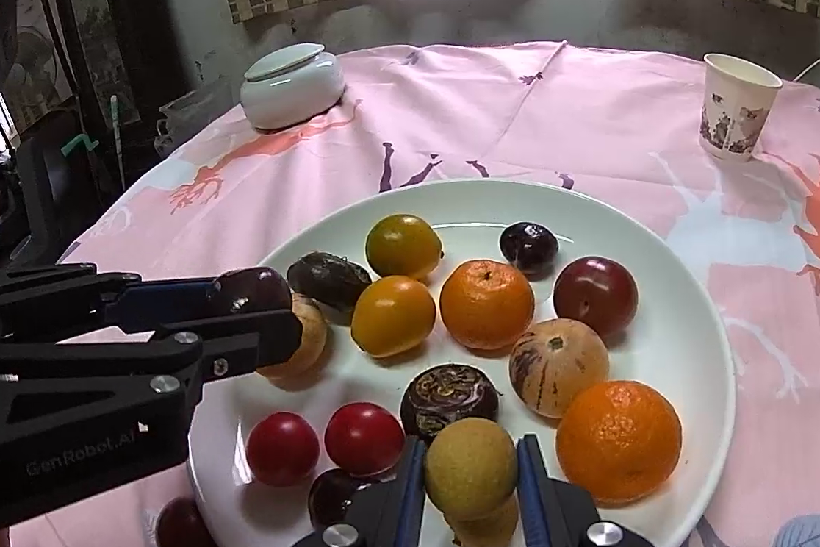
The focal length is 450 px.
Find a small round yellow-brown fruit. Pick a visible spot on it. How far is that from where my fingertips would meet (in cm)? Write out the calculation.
Where the fingertips would meet: at (477, 460), depth ≈ 12.9 cm
Small round yellow-brown fruit: at (469, 473), depth ≈ 10.5 cm
Ahead = object depth − fingertip depth = 10.5 − 12.9 = -2.4 cm
Right of the fingertips ≈ -0.2 cm
Down from the fingertips ≈ -0.3 cm
Total distance = √(ahead² + right² + down²) = √((-2.4)² + (-0.2)² + (-0.3)²) = 2.4 cm
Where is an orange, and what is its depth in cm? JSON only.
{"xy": [620, 437], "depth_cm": 14.4}
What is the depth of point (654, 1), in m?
0.762
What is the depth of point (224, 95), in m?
0.940
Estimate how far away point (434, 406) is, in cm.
18.0
